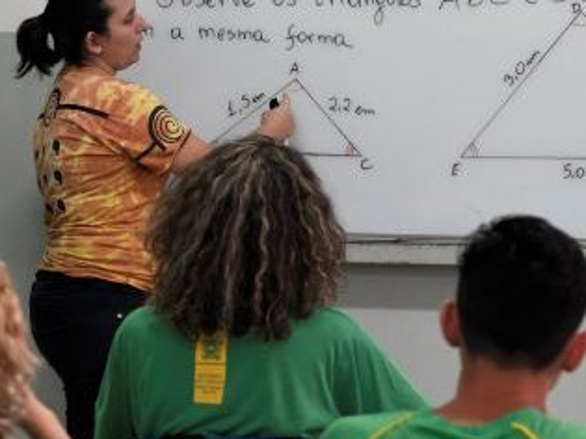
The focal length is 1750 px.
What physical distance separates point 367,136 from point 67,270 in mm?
850

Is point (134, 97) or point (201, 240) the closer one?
point (201, 240)

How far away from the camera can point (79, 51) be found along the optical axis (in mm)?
4405

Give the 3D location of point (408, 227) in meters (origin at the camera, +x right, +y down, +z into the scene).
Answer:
(0.30, 0.02, 4.56)

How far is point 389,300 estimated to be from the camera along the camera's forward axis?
15.2 ft

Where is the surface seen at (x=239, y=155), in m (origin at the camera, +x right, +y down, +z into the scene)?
(-0.10, -0.12, 3.23)

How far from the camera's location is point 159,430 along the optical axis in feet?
10.4

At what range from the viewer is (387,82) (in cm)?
454

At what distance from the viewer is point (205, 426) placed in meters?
3.12

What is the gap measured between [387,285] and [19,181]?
1.08 metres

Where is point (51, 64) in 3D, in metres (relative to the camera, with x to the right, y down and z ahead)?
(-0.62, -0.40, 4.49)

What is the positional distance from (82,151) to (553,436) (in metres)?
2.46

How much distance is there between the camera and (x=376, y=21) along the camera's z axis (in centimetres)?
454

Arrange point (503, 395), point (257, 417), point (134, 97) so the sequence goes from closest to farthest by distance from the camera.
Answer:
point (503, 395) → point (257, 417) → point (134, 97)

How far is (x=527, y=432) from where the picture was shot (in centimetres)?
209

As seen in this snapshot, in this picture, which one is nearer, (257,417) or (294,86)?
(257,417)

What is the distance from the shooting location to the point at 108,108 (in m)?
4.32

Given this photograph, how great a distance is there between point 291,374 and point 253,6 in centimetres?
175

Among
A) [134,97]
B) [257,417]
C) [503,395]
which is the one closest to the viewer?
[503,395]

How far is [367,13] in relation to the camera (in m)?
4.54

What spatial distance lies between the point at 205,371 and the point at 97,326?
129 cm

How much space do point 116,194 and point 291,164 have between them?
4.02ft

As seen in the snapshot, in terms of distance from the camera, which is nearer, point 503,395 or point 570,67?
point 503,395
